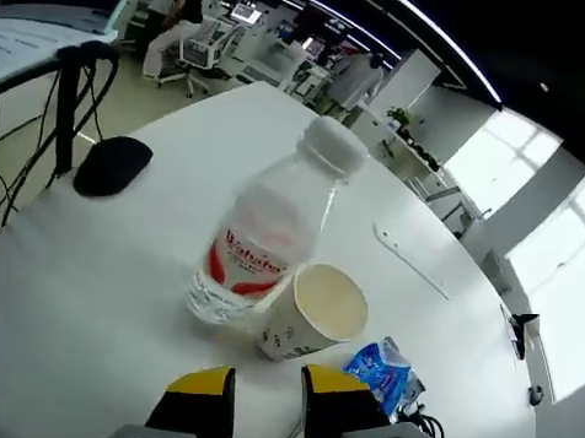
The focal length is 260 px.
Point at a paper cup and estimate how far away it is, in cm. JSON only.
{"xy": [320, 311], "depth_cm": 20.8}
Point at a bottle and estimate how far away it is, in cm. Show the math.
Position in the image: (268, 233)
Edges: (236, 200), (313, 248)
Apparent span = √((313 - 236)² + (248 - 200)²) = 91 px
True span ≈ 4.8 cm
Distance from the camera = focal length × true span / apparent span = 260 × 4.8 / 91 = 13.7 cm
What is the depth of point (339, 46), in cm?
227.6
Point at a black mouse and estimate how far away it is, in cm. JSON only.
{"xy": [116, 160], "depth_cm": 22.8}
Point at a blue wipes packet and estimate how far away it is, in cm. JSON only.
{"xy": [380, 366], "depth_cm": 25.1}
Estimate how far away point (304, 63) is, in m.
2.52
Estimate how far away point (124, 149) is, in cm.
24.1
